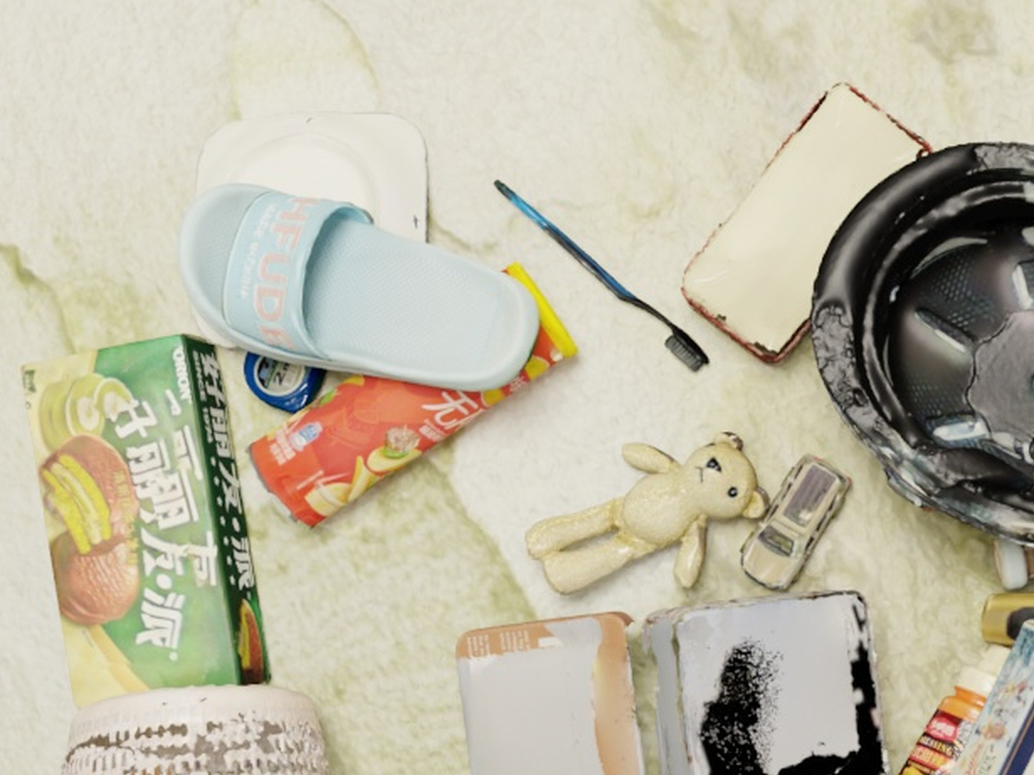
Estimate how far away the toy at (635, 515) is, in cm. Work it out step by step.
Edges: (559, 593), (740, 437)
Real span ≈ 15.3 cm
Span in the image = sqrt((740 - 559)^2 + (593 - 437)^2) = 239 px
Focal length ≈ 1540 px
Distance from the camera = focal length * real span / span in the image = 1540 * 15.3 / 239 = 98.6 cm
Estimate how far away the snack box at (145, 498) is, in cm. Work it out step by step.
Edges: (121, 344), (176, 687)
Real span ≈ 23.1 cm
Span in the image = sqrt((176 - 121)^2 + (687 - 344)^2) = 347 px
Distance from the camera = focal length * real span / span in the image = 1540 * 23.1 / 347 = 102.5 cm
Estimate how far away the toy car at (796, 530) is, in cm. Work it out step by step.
Edges: (828, 463), (755, 583)
Real span ≈ 9.1 cm
Span in the image = sqrt((828 - 755)^2 + (583 - 463)^2) = 140 px
Distance from the camera = focal length * real span / span in the image = 1540 * 9.1 / 140 = 100.1 cm
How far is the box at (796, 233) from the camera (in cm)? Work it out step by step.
Edges: (886, 112), (721, 332)
Real span ≈ 17.4 cm
Span in the image = sqrt((886 - 721)^2 + (332 - 112)^2) = 275 px
Distance from the camera = focal length * real span / span in the image = 1540 * 17.4 / 275 = 97.4 cm
